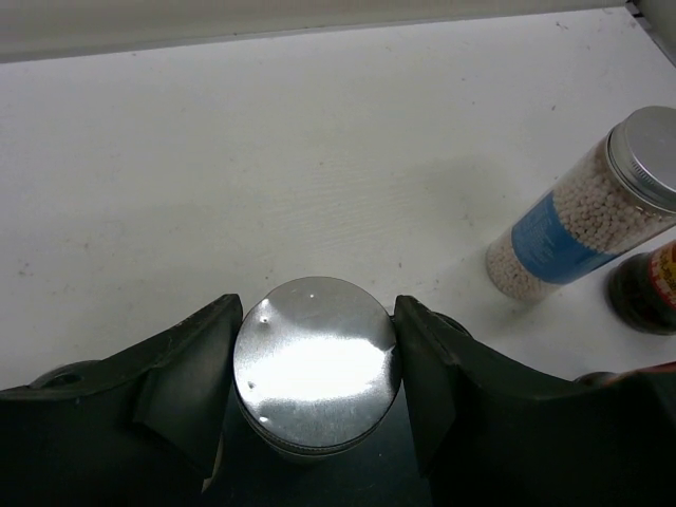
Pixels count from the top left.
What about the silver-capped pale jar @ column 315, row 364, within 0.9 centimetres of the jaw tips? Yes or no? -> No.
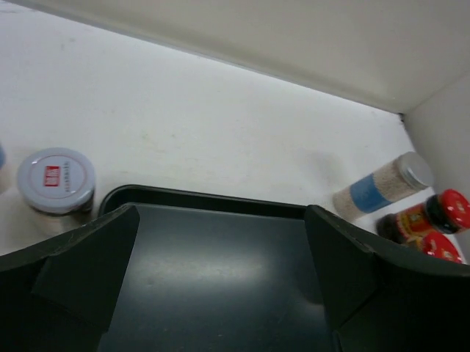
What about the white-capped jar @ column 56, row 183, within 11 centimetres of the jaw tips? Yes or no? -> No.
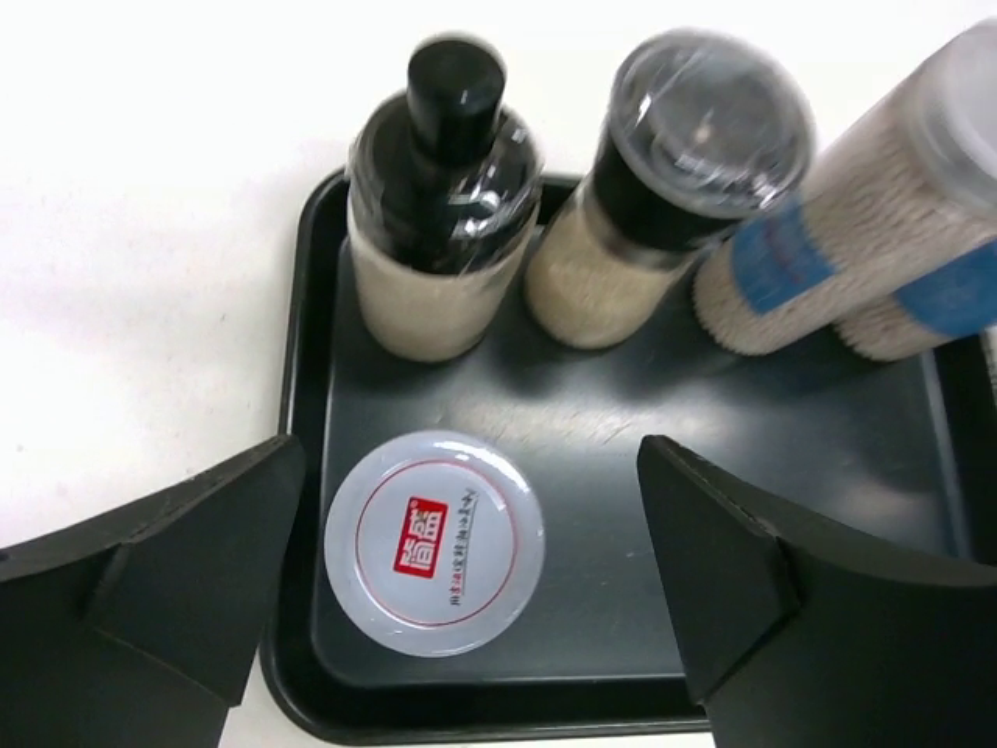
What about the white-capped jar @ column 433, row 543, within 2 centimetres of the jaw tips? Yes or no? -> No.
